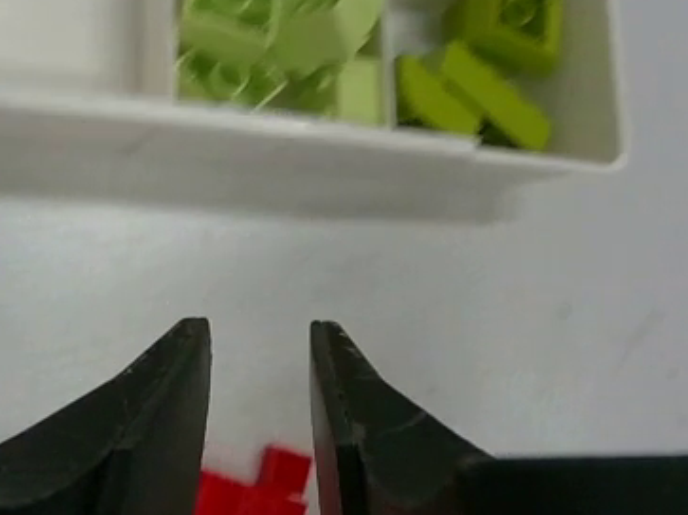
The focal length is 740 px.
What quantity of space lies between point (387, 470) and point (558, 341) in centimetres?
31.3

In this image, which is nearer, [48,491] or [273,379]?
[48,491]

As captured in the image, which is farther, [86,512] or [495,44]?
[495,44]

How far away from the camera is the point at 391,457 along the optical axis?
81 millimetres

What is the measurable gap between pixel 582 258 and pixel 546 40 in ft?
0.391

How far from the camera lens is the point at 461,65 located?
12.41 inches

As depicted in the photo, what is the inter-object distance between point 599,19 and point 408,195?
114 mm

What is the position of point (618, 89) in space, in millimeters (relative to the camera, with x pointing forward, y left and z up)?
(326, -118, 72)

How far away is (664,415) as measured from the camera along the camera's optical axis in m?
0.406

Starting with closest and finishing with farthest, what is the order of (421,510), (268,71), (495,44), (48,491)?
(421,510), (48,491), (268,71), (495,44)

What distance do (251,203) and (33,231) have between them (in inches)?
3.30

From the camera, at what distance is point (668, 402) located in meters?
0.409

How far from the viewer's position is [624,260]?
0.404 metres

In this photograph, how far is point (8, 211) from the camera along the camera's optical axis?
0.806 ft

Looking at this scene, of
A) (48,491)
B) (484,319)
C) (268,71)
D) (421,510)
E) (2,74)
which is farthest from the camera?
(484,319)

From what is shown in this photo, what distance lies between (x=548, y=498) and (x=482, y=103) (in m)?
0.299

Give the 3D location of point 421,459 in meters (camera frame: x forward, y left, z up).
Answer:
(0.080, -0.008, -0.022)

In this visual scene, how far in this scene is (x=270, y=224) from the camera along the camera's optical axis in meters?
0.297

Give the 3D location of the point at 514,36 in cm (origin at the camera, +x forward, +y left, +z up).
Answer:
(31.4, -7.1, 9.2)

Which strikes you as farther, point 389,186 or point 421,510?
point 389,186

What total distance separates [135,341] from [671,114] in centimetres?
34.0

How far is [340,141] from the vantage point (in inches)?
9.67

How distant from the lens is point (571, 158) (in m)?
0.338
